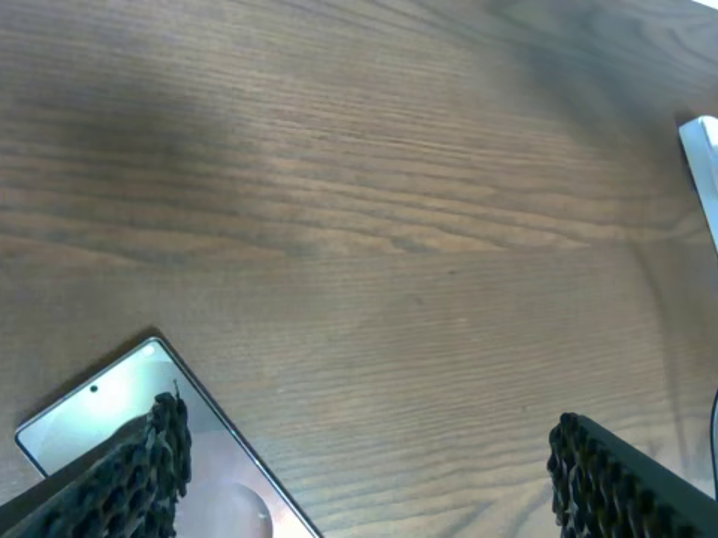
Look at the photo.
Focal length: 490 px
Give me the direct distance from the spot at pixel (374, 284) to the spot at pixel (624, 241). Measure in millimeters. Just the number. Answer: 279
the spot at pixel (624, 241) further than 1000 millimetres from cam Answer: No
Has the spot at pixel (615, 495) got more than 30 millimetres of space between it and the camera? Answer: Yes
Distance from camera: which is greater, the spot at pixel (374, 284) or the spot at pixel (483, 87)? Answer: spot at pixel (483, 87)
Need depth of the spot at pixel (456, 88) from the camera. Measure in millimeters. Just the number. Answer: 421
Q: distance between the spot at pixel (343, 124) and the spot at pixel (272, 82) (millimeters)? Just the number. Answer: 57
quick q: the spot at pixel (343, 124) under 100 millimetres from the cam? Answer: No
